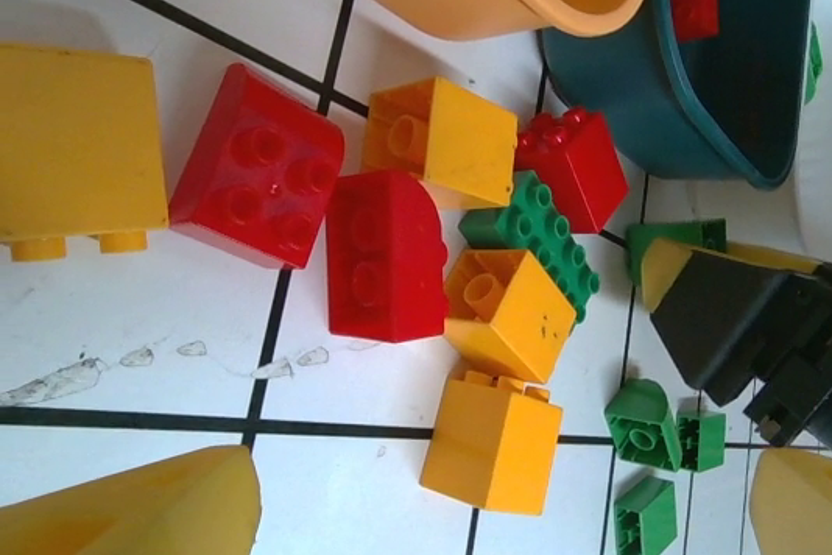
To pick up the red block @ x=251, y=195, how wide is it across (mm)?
~35 millimeters
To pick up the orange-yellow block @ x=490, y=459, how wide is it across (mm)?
~43 millimeters
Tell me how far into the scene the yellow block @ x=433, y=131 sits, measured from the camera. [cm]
~17.9 centimeters
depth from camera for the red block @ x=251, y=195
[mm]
~150 millimeters
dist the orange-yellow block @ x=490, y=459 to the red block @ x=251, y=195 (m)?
~0.112 meters
